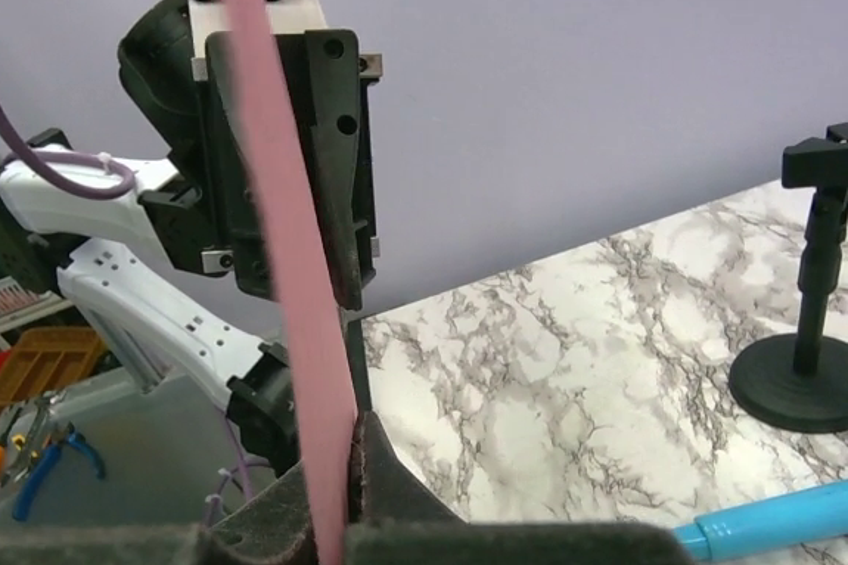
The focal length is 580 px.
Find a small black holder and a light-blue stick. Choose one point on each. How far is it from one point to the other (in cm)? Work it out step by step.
Small black holder: at (807, 359), depth ~ 47.4 cm
Light-blue stick: at (774, 524), depth ~ 39.3 cm
Difference in the image plane ~ 14.0 cm
Depth difference = 47.4 - 39.3 = 8.1 cm
Total distance = sqrt(difference in the image plane**2 + depth difference**2) = sqrt(14.0**2 + 8.1**2) = 16.2 cm
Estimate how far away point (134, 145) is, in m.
0.66
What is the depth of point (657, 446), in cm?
50.3
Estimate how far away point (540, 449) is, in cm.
54.2
